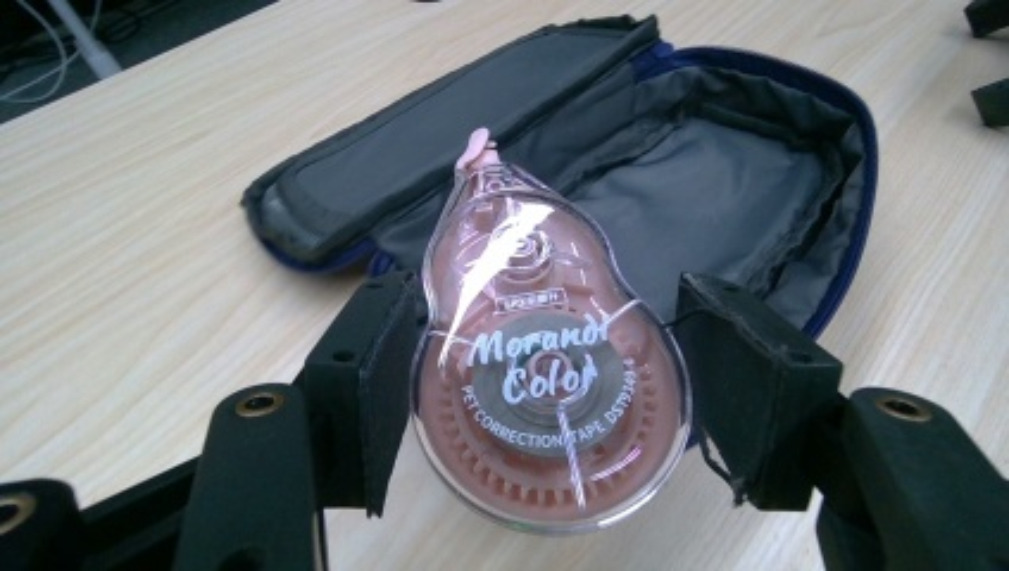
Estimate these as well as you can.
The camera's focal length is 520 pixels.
Q: If this photo were rotated 90 degrees counterclockwise, would the pouch end up nearer the bottom or top?
A: Top.
Q: Which way, right or left, should the view swing so the shot moves off the pink correction tape and onto the pouch?
A: Right.
Q: Going from the top of the image toward the bottom, which do you get to later: the pink correction tape or the pouch?
A: The pink correction tape.
Q: Suppose the pouch and the pink correction tape were shifted, keeping their distances from the camera, so it looked straight through both. Which would be at the back, the pink correction tape or the pouch?
A: The pouch.
